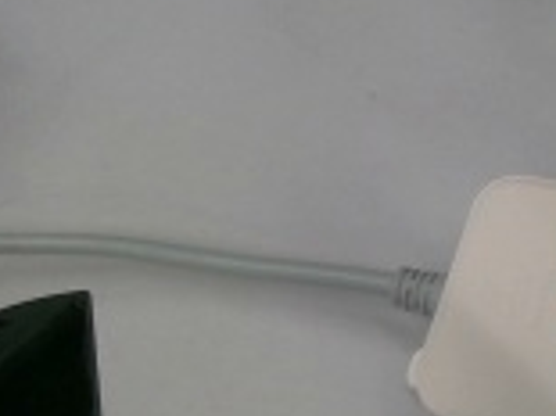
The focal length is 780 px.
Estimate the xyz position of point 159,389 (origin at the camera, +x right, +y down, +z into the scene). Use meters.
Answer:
(-0.036, 0.057, 0.249)

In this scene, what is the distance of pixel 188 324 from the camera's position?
0.26 meters

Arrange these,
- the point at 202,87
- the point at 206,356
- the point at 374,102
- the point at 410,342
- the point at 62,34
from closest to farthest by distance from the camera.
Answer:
the point at 410,342, the point at 206,356, the point at 374,102, the point at 202,87, the point at 62,34

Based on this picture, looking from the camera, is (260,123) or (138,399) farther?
(260,123)

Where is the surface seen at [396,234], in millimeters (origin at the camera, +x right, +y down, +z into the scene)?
(38, 8, 243)

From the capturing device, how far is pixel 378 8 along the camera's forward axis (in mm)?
295

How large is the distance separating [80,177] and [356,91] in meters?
0.11

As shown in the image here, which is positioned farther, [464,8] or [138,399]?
[464,8]

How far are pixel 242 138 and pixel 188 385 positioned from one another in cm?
9.2

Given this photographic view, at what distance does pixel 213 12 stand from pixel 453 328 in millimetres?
187

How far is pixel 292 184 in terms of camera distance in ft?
0.88

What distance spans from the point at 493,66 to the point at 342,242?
8.0cm

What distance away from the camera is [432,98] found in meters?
0.26

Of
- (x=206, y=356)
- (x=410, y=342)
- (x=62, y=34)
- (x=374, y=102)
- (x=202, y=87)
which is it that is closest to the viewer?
(x=410, y=342)

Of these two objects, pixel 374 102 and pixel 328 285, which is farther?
pixel 374 102

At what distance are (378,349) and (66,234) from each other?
0.422 ft

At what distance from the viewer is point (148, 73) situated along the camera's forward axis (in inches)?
12.70

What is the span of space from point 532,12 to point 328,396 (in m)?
0.15

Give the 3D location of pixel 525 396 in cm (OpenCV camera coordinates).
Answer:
(5.8, 4.4, 17.6)

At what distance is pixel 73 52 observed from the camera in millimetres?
347

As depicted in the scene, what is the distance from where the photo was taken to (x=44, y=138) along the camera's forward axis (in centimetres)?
32.6

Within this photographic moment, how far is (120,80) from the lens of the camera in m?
0.33

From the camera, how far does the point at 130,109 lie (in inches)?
12.45
